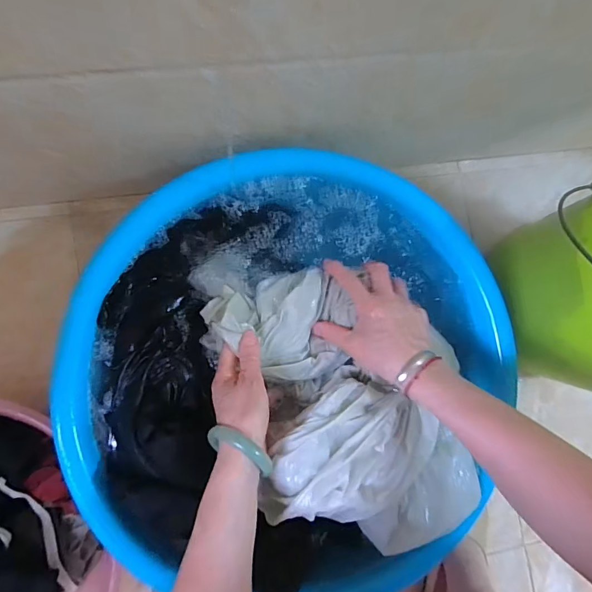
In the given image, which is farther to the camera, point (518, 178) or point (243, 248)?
point (518, 178)

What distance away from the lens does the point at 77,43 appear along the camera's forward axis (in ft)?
0.940

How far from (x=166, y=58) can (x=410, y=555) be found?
1.753 feet

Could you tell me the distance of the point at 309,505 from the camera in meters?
0.374

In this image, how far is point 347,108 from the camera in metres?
0.429

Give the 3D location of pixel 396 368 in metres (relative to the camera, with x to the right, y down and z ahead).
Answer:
(0.103, 0.074, 0.422)

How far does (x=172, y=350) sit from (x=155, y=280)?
0.261 feet

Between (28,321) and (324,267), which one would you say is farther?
(28,321)

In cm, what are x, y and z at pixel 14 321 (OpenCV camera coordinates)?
(-39.7, 3.6, 57.9)

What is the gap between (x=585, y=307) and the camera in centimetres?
42.7

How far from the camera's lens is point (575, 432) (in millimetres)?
679

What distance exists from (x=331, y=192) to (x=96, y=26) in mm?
273

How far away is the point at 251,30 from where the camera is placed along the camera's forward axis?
0.976 ft

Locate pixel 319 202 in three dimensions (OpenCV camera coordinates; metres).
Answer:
(0.027, -0.109, 0.473)

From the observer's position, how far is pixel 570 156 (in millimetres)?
703

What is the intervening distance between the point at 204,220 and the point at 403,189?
235 millimetres

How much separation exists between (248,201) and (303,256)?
88 millimetres

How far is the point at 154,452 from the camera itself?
398mm

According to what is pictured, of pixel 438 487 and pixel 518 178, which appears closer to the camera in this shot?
pixel 438 487

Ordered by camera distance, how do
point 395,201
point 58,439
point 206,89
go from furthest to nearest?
point 395,201
point 58,439
point 206,89

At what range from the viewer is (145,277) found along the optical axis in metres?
0.450

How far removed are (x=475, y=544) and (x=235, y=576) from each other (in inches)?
16.46

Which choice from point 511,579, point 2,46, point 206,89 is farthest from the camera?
point 511,579
